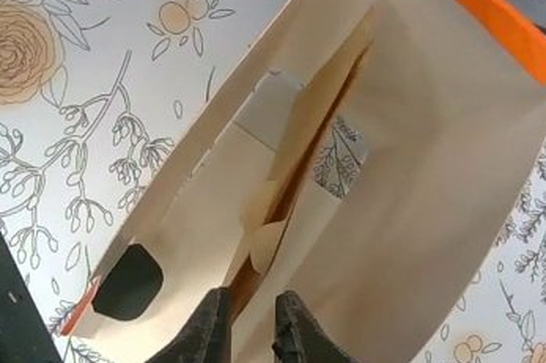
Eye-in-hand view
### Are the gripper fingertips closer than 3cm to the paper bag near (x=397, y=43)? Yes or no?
no

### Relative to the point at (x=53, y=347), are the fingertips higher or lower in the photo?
higher

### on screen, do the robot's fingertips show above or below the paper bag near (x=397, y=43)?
below

